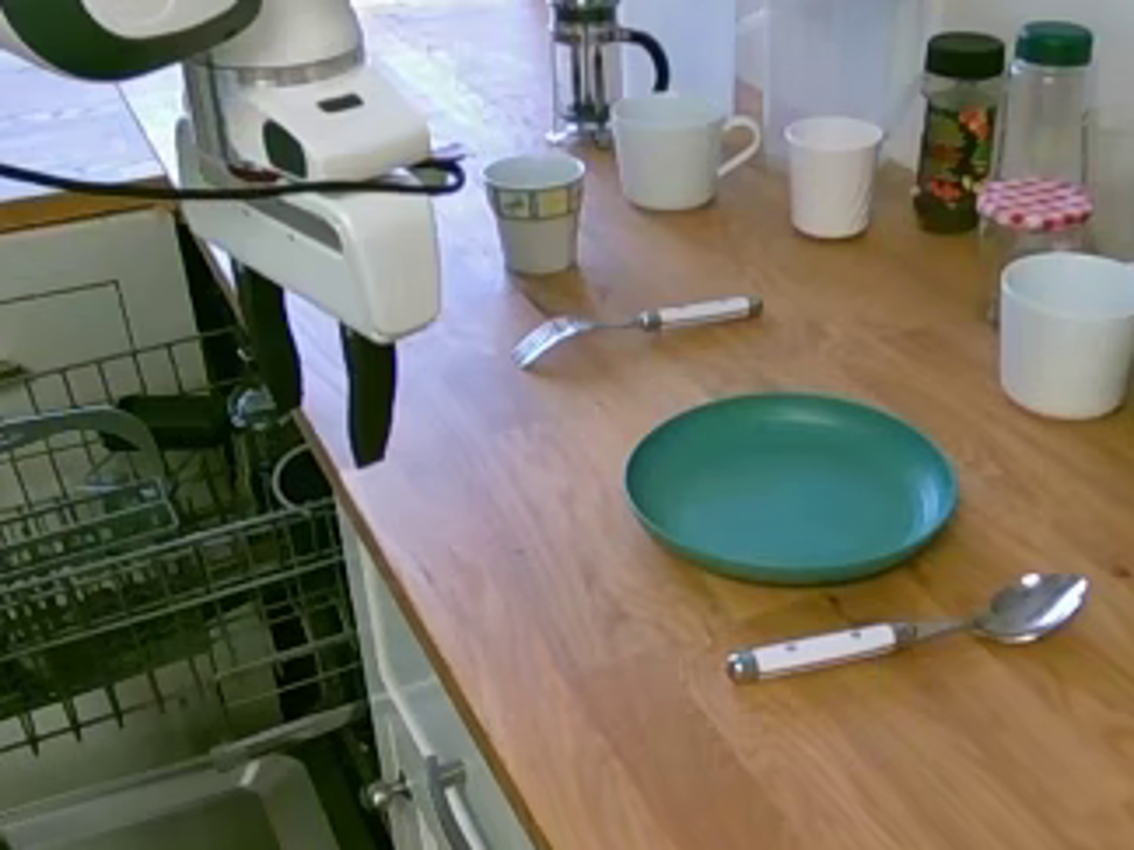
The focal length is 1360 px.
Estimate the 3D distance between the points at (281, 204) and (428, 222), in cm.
8.8
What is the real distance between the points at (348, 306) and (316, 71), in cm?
11.0
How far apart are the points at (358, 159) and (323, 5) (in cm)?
7.7
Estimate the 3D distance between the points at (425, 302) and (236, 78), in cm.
13.2
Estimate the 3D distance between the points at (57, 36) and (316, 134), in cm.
11.3
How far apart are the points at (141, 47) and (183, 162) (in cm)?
19.2
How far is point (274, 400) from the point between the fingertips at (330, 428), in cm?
4.3
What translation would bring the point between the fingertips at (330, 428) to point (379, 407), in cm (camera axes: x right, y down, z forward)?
4.0, -0.9, -4.8
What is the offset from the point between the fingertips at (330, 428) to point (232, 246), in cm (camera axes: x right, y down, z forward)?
-4.2, -9.7, -4.0
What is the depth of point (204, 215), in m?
0.751
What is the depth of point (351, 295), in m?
0.661
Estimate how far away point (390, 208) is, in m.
0.639
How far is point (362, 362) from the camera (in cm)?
70.3
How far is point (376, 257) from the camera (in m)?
0.638
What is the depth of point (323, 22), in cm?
63.5
